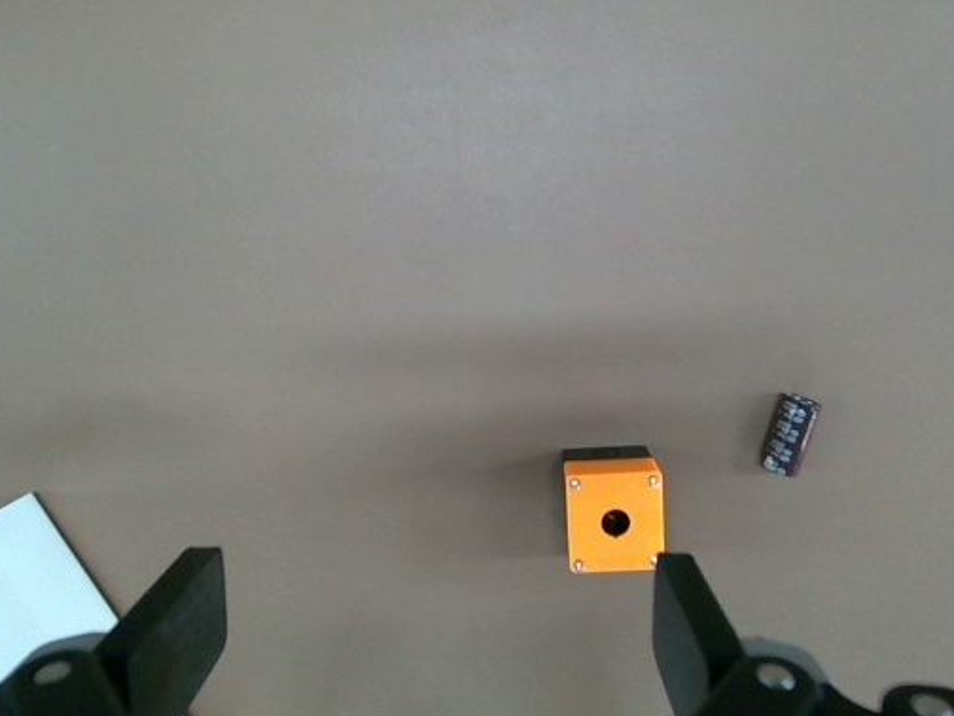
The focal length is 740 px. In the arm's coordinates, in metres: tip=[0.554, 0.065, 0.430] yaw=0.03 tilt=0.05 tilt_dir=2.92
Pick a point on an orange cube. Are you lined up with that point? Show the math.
Orange cube: at (614, 512)
Spot straight below the gripper: (502, 322)
Gap right in the image ≈ 0.086 m
Gap up in the image ≈ -0.141 m
Image right, in the arm's axes = (cos(yaw), sin(yaw)) = (cos(0.03), sin(0.03)) = (1.000, 0.030)
Image up, in the arm's axes = (-sin(yaw), cos(yaw)) = (-0.030, 1.000)
Move = gap right · image right + gap up · image up = 0.086 · (1.000, 0.030) + (-0.141) · (-0.030, 1.000) = (0.090, -0.138) m
Goal = tip + move = (0.554, 0.065) + (0.090, -0.138) = (0.644, -0.073) m
Length of the move = √(0.090² + (-0.138)²) = 0.165 m
Lined up (within 0.02 m)? 0.165 ≥ 0.02, so no
